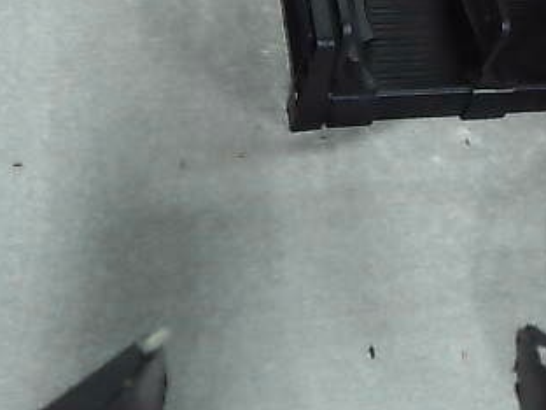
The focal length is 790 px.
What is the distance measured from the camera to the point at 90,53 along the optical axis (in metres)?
0.395

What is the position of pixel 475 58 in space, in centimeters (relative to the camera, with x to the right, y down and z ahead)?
(10.1, -7.3, 38.7)

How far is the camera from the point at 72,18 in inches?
15.79

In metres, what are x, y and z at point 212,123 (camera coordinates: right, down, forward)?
(-0.029, -0.040, 0.389)

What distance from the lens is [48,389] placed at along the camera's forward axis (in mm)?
338

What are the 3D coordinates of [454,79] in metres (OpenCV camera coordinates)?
(0.094, -0.065, 0.404)

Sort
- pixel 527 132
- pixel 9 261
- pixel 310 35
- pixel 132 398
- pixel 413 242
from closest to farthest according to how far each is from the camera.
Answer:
pixel 132 398 → pixel 310 35 → pixel 9 261 → pixel 413 242 → pixel 527 132

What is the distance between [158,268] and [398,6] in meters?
0.188

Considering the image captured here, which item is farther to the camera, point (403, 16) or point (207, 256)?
point (403, 16)

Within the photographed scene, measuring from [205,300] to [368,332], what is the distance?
74mm

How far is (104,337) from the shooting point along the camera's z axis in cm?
34.8

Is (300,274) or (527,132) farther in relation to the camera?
(527,132)

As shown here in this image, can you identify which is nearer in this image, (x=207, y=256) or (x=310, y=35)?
(x=310, y=35)

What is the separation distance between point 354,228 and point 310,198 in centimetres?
2.5

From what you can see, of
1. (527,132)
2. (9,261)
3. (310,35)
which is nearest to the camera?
(310,35)

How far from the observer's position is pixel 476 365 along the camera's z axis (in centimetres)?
36.1

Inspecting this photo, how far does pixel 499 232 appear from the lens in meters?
0.386

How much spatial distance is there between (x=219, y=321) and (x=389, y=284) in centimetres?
8.0

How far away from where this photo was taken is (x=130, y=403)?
4.20 inches

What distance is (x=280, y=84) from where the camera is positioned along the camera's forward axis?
15.79 inches

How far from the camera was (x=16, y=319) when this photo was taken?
34.6cm

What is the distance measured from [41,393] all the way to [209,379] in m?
0.067

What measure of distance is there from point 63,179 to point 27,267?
0.043 m
